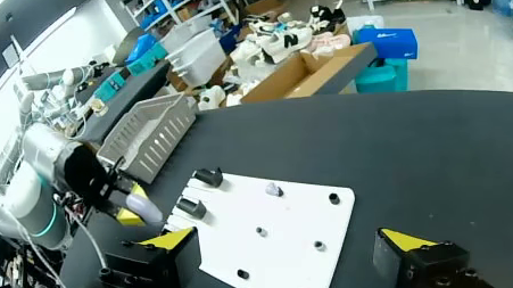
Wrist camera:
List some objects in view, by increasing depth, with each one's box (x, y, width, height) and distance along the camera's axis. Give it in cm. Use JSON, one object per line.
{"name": "black plastic part", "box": [176, 198, 31, 22], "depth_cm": 32.3}
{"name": "black plastic part", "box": [193, 167, 30, 21], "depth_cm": 36.3}
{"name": "gray plastic basket", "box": [98, 93, 98, 90], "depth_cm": 71.3}
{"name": "cardboard box", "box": [241, 43, 136, 61], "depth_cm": 96.1}
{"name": "blue box", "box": [357, 27, 60, 32], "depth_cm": 109.8}
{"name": "white plastic bin", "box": [173, 41, 52, 47], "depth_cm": 169.1}
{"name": "white plastic bin", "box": [167, 28, 57, 41], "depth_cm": 171.5}

